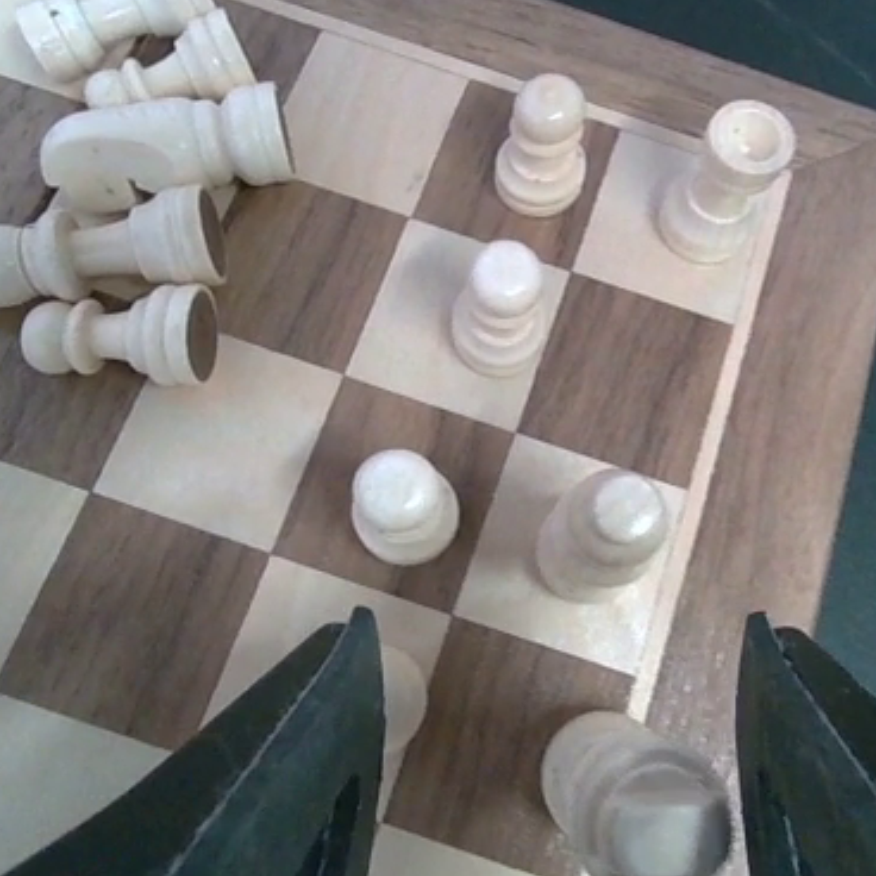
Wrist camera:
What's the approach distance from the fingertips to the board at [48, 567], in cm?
3.9

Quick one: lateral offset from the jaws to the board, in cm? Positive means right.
-7.8

